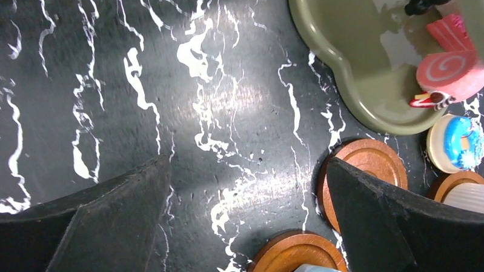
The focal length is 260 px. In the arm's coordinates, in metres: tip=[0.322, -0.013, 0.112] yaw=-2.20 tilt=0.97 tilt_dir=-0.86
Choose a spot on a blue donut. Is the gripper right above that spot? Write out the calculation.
Blue donut: pixel (464, 126)
Going straight down, the gripper lands at: (216, 153)
Offset right in the image ≈ 0.280 m
Offset up in the image ≈ 0.028 m
Image right, in the arm's axes = (cos(yaw), sin(yaw)) = (cos(-2.20), sin(-2.20)) = (-0.589, -0.808)
Image up, in the arm's axes = (-sin(yaw), cos(yaw)) = (0.808, -0.589)
Move = offset right · image right + offset up · image up = 0.280 · (-0.589, -0.808) + 0.028 · (0.808, -0.589) = (-0.142, -0.243) m
Target = tip + move = (0.322, -0.013) + (-0.142, -0.243) = (0.180, -0.256) m
Length of the move = √((-0.142)² + (-0.243)²) = 0.281 m
Lined up (within 0.02 m)? 0.281 ≥ 0.02, so no
